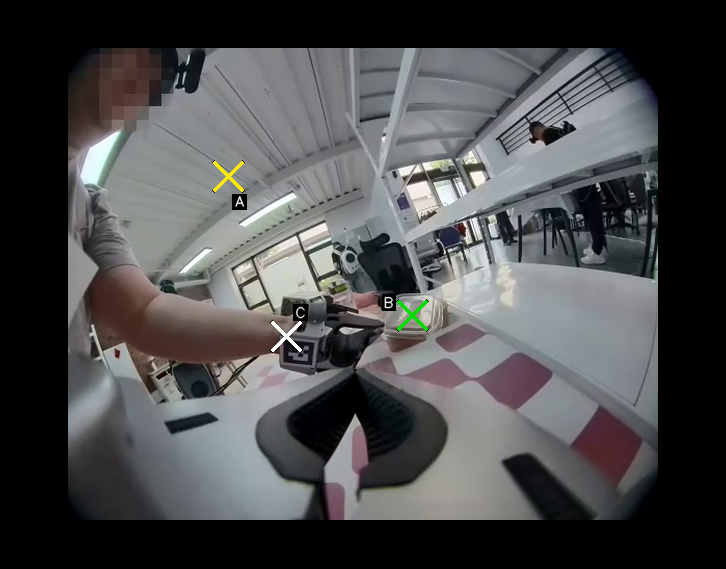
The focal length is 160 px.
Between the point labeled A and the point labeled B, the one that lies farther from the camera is the point labeled A.
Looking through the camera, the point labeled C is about 183 millimetres away.
